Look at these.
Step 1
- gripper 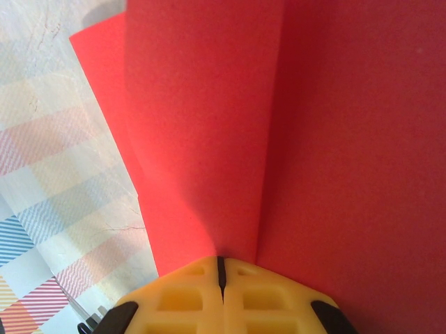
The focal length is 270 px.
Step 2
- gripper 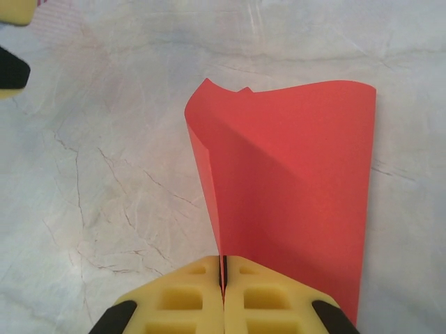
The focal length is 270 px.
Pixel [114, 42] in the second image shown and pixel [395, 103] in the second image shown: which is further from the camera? pixel [114, 42] in the second image shown
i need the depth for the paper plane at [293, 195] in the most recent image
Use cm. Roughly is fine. 11
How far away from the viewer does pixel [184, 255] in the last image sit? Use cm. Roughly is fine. 12
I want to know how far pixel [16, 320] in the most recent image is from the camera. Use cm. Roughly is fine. 12
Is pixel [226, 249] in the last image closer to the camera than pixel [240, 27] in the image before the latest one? no
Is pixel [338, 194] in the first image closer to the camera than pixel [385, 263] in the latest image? yes
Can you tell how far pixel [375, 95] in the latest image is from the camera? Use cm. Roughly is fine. 13
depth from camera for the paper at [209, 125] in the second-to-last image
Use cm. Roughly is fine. 6
